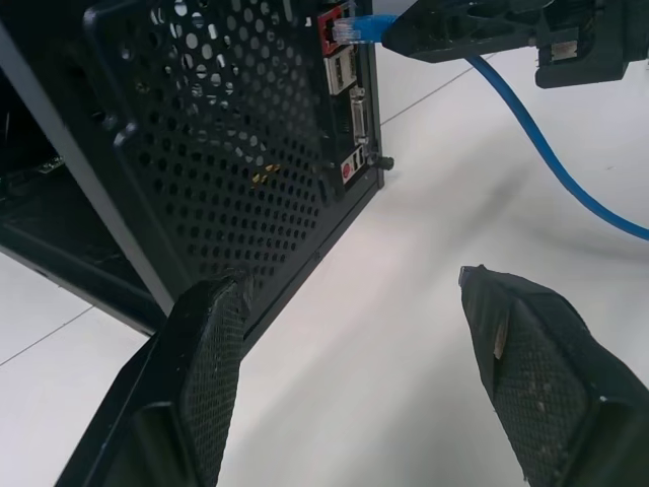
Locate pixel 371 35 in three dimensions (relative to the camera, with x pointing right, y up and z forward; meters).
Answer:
(0.024, 0.105, 0.197)

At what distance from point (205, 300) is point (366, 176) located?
22.5 centimetres

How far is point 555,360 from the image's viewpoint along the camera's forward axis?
0.06 m

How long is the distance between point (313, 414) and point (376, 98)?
20.3cm

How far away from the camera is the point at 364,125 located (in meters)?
0.27

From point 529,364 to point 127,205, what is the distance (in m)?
0.13

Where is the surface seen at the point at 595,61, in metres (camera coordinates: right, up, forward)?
(0.091, 0.062, 0.131)

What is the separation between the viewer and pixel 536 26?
13.6cm

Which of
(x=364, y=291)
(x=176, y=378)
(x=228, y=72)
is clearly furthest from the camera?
(x=364, y=291)

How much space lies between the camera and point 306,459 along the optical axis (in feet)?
0.55

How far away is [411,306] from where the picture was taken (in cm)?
21.9

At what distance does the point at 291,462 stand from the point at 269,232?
0.11 metres

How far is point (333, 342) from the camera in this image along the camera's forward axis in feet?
0.69

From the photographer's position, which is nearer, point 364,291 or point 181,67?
point 181,67

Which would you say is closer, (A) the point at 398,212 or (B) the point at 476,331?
(B) the point at 476,331

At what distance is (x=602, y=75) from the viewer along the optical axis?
13.4 cm

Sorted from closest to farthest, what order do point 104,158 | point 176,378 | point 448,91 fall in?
point 176,378
point 104,158
point 448,91

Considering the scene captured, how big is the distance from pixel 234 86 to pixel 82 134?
67 millimetres

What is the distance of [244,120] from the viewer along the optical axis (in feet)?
0.58

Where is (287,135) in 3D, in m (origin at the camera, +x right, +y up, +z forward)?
(-0.018, 0.056, 0.201)

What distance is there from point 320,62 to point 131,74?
11.1 centimetres

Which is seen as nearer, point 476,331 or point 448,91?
point 476,331

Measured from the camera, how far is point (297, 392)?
191 millimetres
